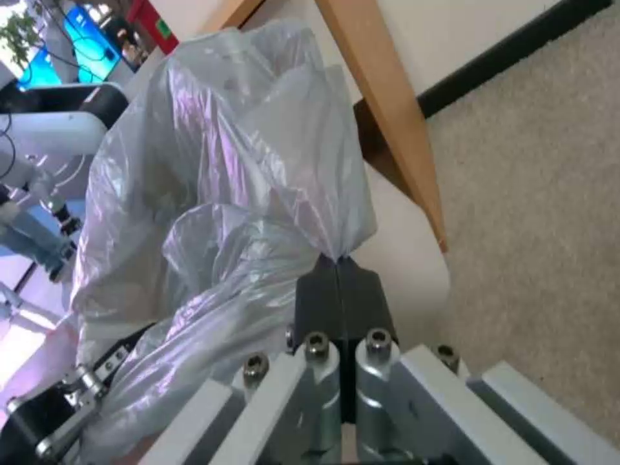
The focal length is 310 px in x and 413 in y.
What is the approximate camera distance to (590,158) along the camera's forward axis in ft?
1.58

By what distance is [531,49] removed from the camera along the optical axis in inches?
26.52

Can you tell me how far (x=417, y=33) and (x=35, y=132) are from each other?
4.944 ft

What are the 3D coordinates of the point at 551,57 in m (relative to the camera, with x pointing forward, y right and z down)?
(0.609, 0.476, -0.263)

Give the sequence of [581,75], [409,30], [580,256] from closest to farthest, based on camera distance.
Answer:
1. [580,256]
2. [581,75]
3. [409,30]

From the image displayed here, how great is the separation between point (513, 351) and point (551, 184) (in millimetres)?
222

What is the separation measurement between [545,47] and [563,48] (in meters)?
0.04

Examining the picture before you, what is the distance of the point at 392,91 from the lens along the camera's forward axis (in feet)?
1.84

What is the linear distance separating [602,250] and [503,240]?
12.1 cm

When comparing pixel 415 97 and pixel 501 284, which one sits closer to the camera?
pixel 501 284

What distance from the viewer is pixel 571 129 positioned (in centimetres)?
52.0

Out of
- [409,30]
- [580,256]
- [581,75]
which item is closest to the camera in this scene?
[580,256]

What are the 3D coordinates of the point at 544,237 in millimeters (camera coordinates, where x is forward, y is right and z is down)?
(475, 359, 1)

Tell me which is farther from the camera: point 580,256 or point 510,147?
point 510,147

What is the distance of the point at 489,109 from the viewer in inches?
25.55

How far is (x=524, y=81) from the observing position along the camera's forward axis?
62.4 centimetres

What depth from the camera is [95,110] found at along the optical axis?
1400mm

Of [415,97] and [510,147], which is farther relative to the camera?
[415,97]

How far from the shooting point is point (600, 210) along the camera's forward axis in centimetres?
44.3

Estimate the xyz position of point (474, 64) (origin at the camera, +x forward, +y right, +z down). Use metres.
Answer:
(0.719, 0.381, -0.298)

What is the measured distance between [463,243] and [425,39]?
389mm

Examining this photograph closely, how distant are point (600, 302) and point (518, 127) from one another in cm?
28.7

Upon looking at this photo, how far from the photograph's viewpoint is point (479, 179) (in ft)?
1.94
